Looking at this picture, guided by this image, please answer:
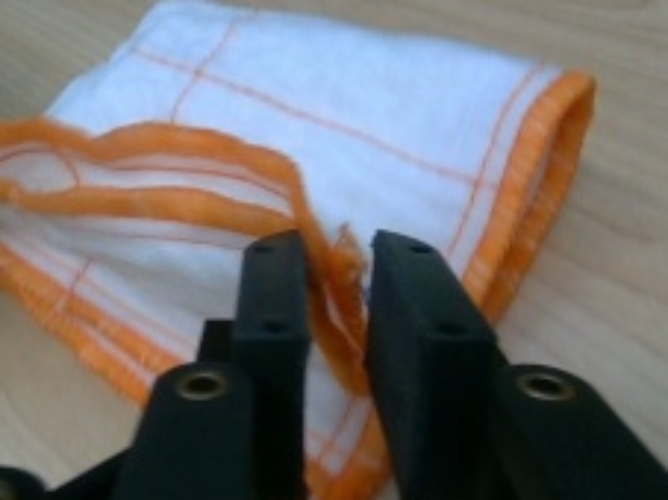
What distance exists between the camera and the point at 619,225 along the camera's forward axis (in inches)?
6.84

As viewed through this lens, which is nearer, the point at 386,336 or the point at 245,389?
the point at 245,389

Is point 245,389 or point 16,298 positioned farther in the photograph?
point 16,298

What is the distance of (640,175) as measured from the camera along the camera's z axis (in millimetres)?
184

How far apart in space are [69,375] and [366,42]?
119mm

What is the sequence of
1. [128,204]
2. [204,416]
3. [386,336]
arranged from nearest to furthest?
[204,416], [386,336], [128,204]

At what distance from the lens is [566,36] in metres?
0.22

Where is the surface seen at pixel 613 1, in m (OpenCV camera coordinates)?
(0.096, -0.086, 0.233)

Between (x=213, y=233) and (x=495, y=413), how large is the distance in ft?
0.25

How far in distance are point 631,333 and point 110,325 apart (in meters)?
0.13

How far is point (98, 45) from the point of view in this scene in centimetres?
26.1

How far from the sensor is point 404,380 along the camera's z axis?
0.08 m

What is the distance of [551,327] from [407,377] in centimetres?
9.0

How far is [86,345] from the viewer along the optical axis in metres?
0.16

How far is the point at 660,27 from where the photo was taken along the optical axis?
220mm

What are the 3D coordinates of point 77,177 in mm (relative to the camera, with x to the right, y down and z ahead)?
(-65, -18, 156)

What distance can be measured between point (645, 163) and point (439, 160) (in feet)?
0.23

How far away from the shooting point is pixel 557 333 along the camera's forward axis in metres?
0.16

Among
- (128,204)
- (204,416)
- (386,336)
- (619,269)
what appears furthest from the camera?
(619,269)

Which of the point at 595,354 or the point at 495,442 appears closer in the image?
the point at 495,442

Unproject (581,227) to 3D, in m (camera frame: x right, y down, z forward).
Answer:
(0.064, -0.006, 0.175)

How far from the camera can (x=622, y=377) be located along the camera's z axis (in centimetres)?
14.9
